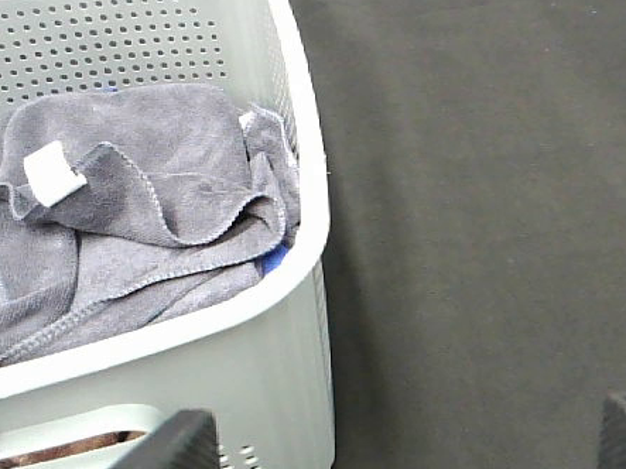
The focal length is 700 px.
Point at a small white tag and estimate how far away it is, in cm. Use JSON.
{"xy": [54, 170], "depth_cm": 37.0}
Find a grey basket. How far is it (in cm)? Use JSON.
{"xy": [291, 342], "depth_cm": 25.2}
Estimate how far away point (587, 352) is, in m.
0.431
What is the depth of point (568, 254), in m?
0.483
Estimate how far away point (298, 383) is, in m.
0.277
